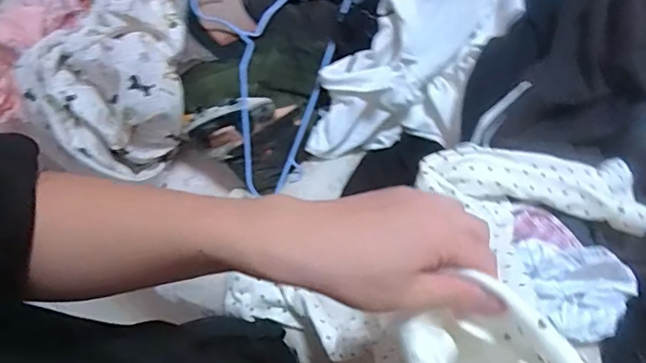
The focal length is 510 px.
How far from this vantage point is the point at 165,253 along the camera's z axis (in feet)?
1.007

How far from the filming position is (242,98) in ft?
2.567

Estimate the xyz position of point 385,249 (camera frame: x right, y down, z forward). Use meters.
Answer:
(0.036, 0.039, 0.289)

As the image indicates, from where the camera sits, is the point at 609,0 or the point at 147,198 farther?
the point at 609,0

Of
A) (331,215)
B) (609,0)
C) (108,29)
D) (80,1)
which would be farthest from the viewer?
(80,1)

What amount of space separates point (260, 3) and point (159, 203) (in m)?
0.561

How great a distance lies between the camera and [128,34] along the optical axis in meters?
0.749

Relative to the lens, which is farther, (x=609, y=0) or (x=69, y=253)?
(x=609, y=0)

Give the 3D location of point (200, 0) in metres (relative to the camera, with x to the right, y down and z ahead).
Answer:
(-0.177, -0.266, 0.779)

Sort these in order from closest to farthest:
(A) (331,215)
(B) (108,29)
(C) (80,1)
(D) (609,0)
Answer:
(A) (331,215) < (D) (609,0) < (B) (108,29) < (C) (80,1)

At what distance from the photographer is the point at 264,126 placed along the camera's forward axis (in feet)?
2.579

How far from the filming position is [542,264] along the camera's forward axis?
66.7 centimetres

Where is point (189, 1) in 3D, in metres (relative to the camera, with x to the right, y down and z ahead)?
(-0.192, -0.263, 0.776)

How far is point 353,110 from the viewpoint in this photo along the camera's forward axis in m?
0.786

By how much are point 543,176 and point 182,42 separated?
1.802 feet

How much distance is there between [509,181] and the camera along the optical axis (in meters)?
0.642

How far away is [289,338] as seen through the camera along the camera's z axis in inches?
28.15

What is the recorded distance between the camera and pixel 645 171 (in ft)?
2.175

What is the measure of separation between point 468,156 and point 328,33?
310 mm

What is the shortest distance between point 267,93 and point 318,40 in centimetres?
11.6

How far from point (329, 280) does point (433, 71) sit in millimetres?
560

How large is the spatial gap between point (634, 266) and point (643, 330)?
4.20 inches
